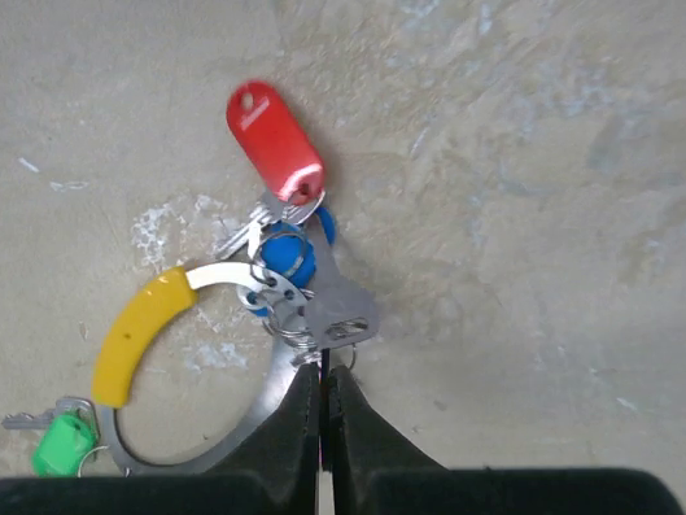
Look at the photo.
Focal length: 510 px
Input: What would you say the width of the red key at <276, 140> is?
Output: 2.2 centimetres
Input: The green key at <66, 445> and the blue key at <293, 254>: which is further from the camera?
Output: the green key
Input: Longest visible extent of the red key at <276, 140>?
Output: 4.9 centimetres
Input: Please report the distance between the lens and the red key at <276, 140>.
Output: 17.7 centimetres
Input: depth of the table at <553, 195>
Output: 17.8 centimetres
